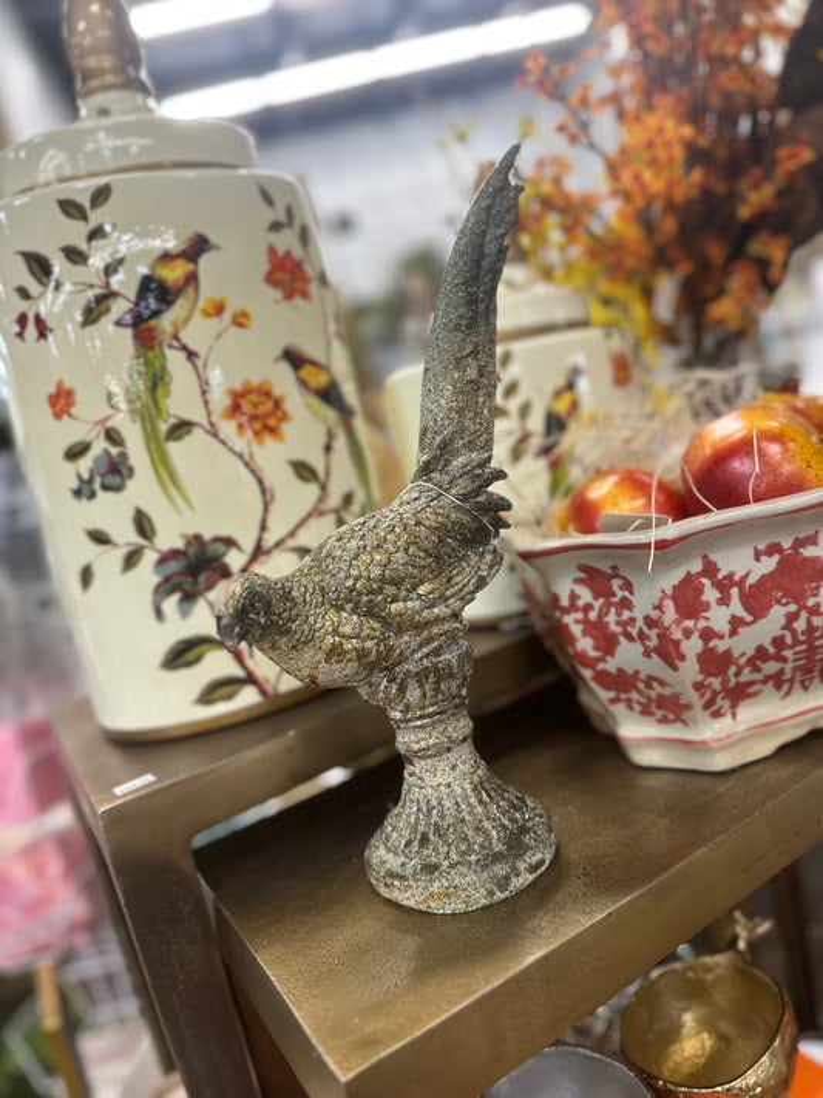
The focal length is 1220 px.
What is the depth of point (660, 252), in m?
0.947
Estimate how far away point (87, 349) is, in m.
0.653
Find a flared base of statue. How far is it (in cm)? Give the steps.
Location: (451, 800)
Opposite edges: (420, 655), (473, 908)
Apparent size = sqrt((473 - 420)**2 + (908 - 655)**2) = 258 px
Real size ~ 12.5 cm
Distance = focal length * real size / apparent size = 1220 * 12.5 / 258 = 59.1 cm
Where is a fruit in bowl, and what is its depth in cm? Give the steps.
Location: (616, 499)
Opposite edges: (553, 513), (677, 488)
Apparent size = sqrt((677 - 553)**2 + (513 - 488)**2) = 126 px
Real size ~ 7.0 cm
Distance = focal length * real size / apparent size = 1220 * 7.0 / 126 = 67.8 cm
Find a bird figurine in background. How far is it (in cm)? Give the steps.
Location: (422, 604)
Opposite edges: (409, 901), (514, 147)
Apparent size = sqrt((514 - 409)**2 + (901 - 147)**2) = 761 px
Real size ~ 35.2 cm
Distance = focal length * real size / apparent size = 1220 * 35.2 / 761 = 56.4 cm
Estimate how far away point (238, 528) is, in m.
0.678
